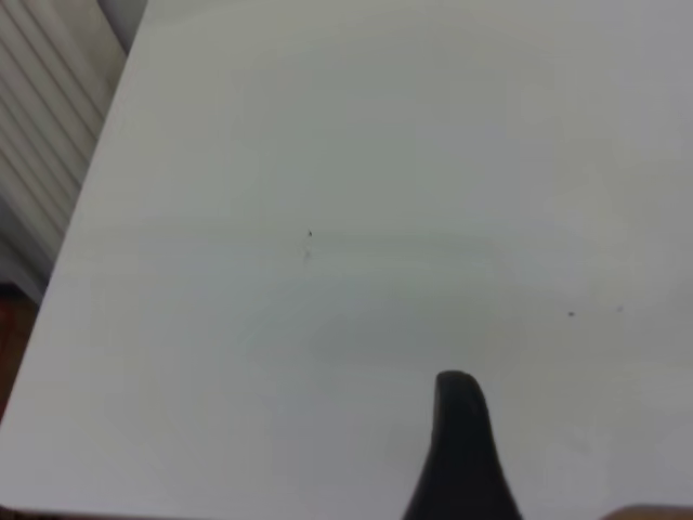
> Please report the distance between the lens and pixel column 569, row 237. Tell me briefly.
I'd estimate 51.1 cm.
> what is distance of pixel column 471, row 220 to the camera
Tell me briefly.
That's 52.6 cm.
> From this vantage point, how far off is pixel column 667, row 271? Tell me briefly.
Approximately 49.1 cm.
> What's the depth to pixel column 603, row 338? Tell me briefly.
That's 47.0 cm.
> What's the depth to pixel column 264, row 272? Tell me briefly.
Close to 51.9 cm.
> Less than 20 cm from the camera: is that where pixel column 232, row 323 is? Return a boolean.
False
